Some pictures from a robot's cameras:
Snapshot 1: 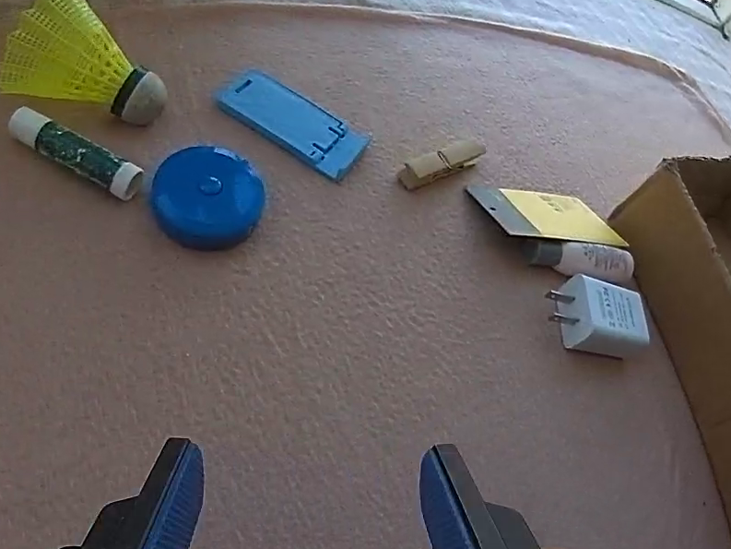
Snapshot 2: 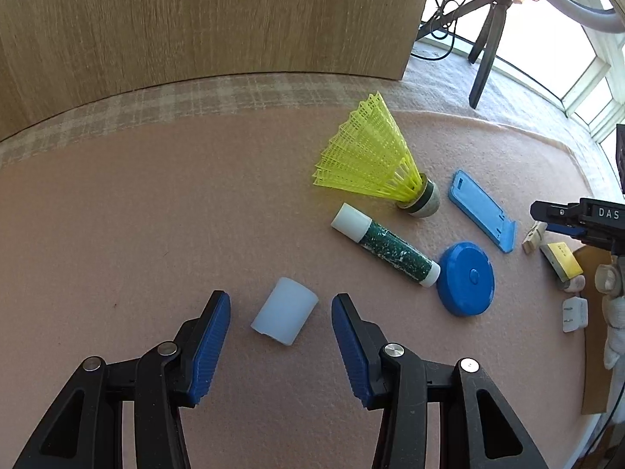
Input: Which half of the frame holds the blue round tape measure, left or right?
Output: Right.
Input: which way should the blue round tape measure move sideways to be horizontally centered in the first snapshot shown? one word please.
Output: Right.
